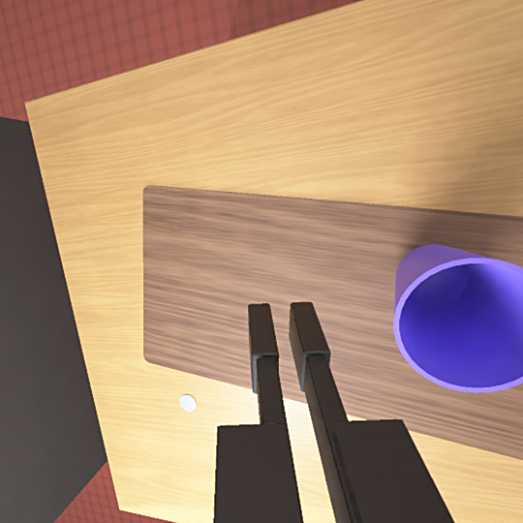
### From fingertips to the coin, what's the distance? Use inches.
About 12.9 inches

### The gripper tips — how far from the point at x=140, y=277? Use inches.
About 11.6 inches

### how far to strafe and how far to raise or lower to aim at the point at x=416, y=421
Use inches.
Right by 6.3 inches / down by 8.2 inches

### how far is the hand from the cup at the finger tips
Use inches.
About 8.1 inches

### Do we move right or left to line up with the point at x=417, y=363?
Right

